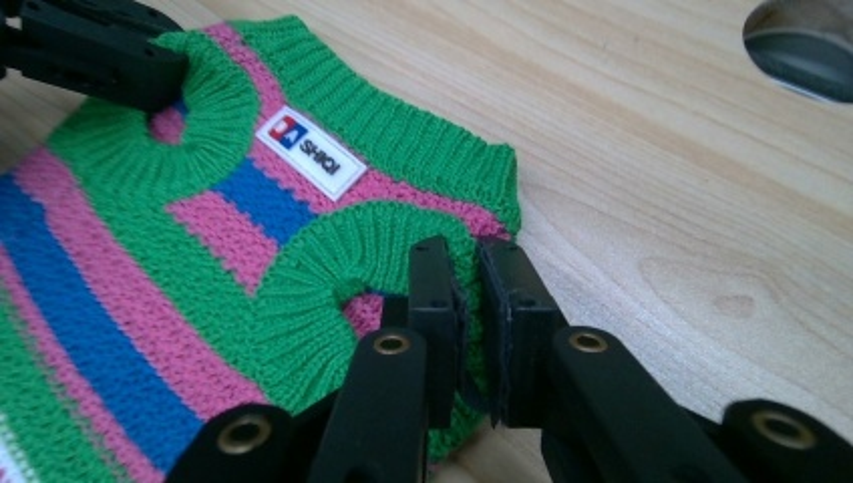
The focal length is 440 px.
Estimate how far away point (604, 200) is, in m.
0.120
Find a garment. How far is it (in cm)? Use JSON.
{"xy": [200, 272], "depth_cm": 10.2}
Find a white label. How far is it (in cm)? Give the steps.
Pixel: (292, 135)
Endpoints: (296, 170), (327, 132)
Apparent size = √((327 − 296)² + (170 − 132)²) = 49 px
True size ≈ 1.4 cm
Depth = focal length × true size / apparent size = 440 × 1.4 / 49 = 12.6 cm
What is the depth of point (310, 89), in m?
0.141
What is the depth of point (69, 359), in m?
0.097
